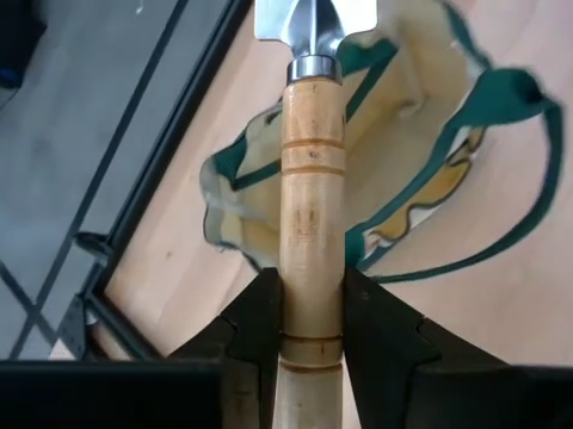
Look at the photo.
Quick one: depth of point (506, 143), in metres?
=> 0.323 m
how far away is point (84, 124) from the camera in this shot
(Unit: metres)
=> 1.872 m
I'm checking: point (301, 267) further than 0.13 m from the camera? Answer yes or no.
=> no
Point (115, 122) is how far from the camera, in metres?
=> 1.772 m
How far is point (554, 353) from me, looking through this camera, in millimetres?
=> 285 mm
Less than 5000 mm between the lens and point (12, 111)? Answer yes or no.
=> yes
